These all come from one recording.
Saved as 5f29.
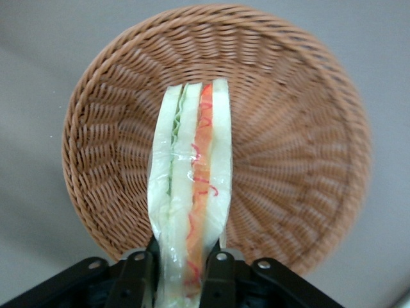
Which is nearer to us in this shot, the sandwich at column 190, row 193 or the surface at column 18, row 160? the sandwich at column 190, row 193
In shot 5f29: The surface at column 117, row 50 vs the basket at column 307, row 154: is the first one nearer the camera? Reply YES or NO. YES
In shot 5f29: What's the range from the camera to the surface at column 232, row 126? about 264mm
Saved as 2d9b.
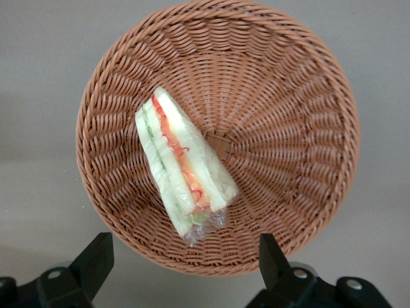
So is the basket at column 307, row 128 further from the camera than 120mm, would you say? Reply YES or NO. YES
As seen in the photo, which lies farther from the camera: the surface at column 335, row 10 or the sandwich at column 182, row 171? the surface at column 335, row 10
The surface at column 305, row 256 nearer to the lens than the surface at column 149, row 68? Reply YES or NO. NO
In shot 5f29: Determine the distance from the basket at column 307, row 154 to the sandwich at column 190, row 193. about 176mm
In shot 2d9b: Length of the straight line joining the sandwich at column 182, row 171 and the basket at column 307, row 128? about 165mm
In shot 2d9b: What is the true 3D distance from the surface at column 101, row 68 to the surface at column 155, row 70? about 60mm
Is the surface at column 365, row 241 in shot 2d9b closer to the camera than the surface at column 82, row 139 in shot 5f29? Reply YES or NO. NO
